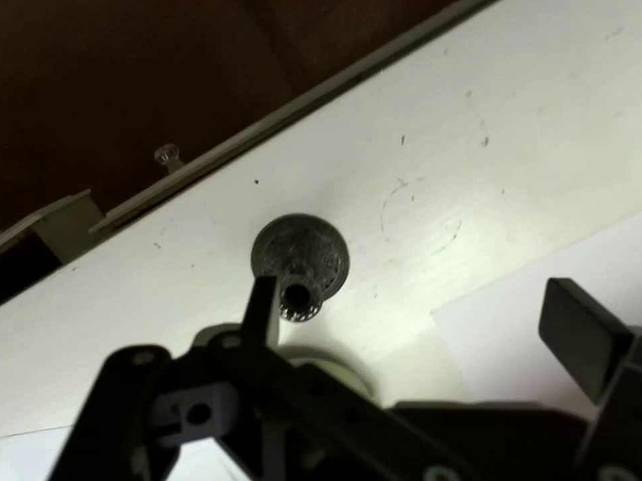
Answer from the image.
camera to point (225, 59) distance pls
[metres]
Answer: 1.251 m
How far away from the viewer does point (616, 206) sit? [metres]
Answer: 0.459 m
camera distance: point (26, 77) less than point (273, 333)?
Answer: no
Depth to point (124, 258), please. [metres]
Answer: 0.472 m
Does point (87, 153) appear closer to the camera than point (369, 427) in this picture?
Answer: no
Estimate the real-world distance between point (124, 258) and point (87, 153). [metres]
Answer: 0.985 m
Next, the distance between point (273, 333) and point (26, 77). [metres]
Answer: 1.429 m
